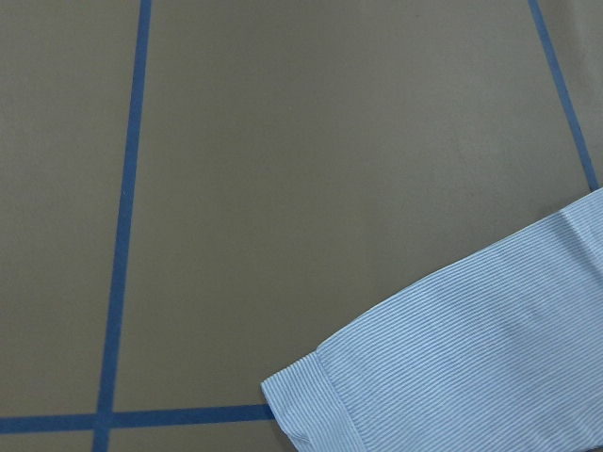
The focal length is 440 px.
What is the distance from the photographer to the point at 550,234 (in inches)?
14.50

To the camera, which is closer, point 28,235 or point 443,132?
point 28,235

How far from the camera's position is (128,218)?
1.100 ft

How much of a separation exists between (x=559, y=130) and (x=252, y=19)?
0.309 m

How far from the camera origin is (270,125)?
379 millimetres

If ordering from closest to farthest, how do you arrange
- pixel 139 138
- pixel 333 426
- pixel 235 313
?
pixel 333 426, pixel 235 313, pixel 139 138

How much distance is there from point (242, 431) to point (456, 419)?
0.146 metres

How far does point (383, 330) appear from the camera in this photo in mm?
321

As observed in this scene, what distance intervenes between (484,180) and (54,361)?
1.188 feet

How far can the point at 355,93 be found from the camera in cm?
40.0

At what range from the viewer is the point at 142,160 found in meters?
0.355

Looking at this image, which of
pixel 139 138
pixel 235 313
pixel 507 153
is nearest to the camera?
pixel 235 313

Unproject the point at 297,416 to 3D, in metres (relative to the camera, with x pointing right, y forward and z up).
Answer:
(-0.003, 0.291, -0.125)

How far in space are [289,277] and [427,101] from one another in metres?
0.212

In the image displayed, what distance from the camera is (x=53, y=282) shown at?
1.026ft

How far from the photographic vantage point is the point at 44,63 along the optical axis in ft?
1.240

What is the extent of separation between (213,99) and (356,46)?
0.488 ft

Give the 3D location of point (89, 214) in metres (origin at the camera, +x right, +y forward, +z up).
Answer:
(-0.162, 0.334, 0.011)

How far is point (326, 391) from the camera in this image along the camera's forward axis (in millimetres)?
302

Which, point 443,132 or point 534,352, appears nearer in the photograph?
point 534,352

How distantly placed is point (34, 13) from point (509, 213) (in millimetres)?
458

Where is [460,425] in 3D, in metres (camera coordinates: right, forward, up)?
(0.109, 0.300, -0.135)
